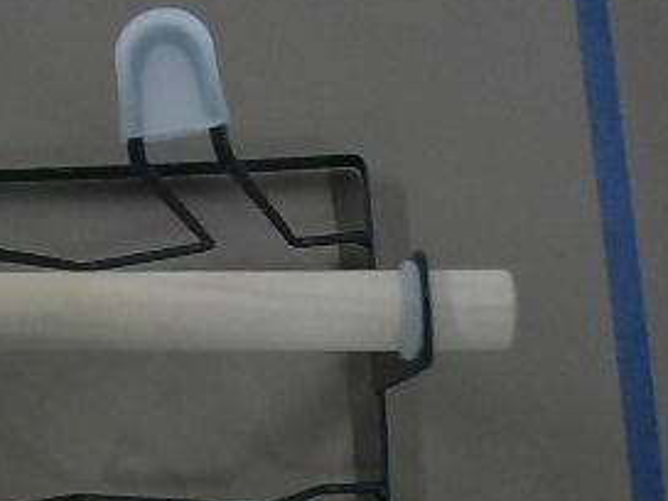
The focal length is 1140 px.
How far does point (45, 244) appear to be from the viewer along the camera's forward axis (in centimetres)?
37.3

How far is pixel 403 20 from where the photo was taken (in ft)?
1.270

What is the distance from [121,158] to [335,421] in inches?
4.41

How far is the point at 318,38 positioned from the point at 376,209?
61 millimetres

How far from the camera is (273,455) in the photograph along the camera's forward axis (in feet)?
1.188

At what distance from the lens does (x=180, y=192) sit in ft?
1.232

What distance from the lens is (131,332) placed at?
0.631 ft

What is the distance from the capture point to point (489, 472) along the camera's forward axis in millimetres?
366

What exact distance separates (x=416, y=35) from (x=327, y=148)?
0.048m

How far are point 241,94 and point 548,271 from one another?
0.377 feet

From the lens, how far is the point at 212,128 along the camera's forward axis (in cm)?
22.0

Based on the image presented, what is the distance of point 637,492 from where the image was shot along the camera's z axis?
0.367m

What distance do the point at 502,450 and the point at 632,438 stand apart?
0.132 feet

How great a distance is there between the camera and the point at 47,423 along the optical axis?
1.188 feet

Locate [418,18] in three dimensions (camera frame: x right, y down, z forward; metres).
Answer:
(0.027, -0.076, 0.387)

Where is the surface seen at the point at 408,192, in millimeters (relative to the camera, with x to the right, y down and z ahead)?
(24, -19, 379)

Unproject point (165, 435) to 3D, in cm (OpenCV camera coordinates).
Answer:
(-5.4, 6.0, 36.2)
